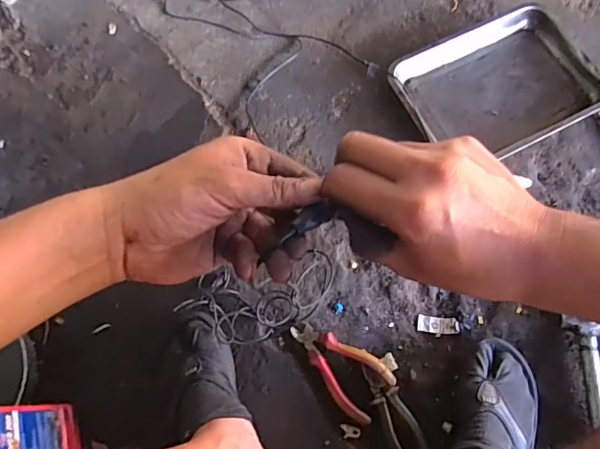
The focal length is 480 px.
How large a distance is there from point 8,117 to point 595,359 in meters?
1.114

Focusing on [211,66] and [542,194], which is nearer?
[542,194]

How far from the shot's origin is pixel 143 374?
0.796m

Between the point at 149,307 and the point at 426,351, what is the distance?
43.4cm

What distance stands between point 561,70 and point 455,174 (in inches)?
29.72

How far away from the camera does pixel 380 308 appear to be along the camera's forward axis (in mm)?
760

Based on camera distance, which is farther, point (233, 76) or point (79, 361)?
point (233, 76)

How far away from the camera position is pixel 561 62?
0.828 meters

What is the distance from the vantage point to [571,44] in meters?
0.786

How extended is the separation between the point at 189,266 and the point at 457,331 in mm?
524

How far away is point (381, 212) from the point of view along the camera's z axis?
250 millimetres

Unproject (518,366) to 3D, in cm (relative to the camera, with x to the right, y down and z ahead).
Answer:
(31.9, 20.5, 66.8)

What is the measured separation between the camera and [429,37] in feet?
2.980

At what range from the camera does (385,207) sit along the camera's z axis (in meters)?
0.248

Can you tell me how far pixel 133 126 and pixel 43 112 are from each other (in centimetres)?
18.0

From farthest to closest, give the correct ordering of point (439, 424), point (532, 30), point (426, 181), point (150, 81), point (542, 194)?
point (150, 81) > point (532, 30) > point (542, 194) > point (439, 424) > point (426, 181)

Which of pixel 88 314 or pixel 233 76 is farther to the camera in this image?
pixel 233 76

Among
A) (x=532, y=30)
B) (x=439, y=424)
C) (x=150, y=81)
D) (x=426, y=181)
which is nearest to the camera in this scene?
(x=426, y=181)

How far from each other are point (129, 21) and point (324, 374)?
78.4 centimetres

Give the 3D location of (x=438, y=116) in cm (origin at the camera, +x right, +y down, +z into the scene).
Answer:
(25.6, -19.8, 84.0)

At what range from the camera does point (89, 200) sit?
310mm

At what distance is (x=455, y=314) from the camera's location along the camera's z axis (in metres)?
0.742

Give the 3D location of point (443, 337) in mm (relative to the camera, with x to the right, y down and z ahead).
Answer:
(227, 176, 736)
